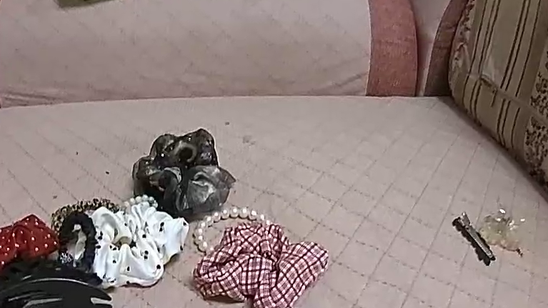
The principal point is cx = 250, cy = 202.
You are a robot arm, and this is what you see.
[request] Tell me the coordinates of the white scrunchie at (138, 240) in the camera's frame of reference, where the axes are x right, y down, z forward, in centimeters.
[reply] (-8.2, 1.8, 33.3)
